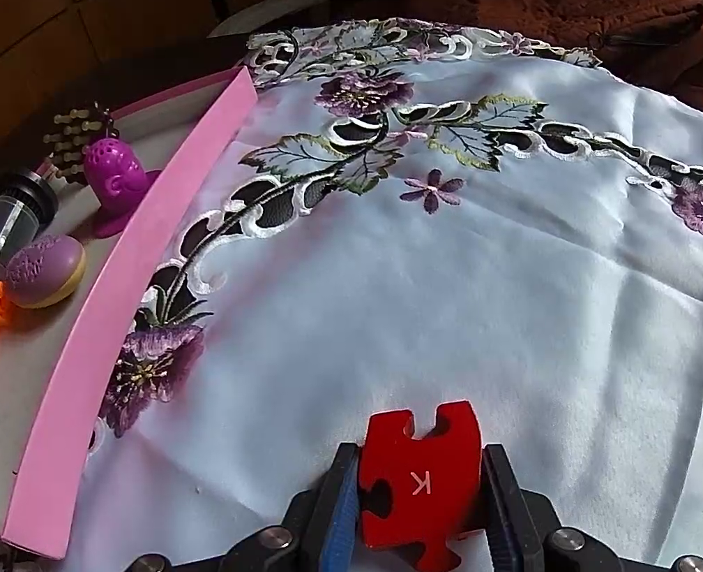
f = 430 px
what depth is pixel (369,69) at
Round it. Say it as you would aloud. thirty centimetres
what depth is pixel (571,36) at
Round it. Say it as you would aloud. forty-one centimetres
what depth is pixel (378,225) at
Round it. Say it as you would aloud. eighteen centimetres
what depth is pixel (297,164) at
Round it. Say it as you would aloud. twenty-three centimetres
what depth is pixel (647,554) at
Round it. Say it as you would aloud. eight centimetres
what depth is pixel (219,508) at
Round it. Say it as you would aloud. twelve centimetres
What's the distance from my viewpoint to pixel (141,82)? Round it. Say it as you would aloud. forty-five centimetres
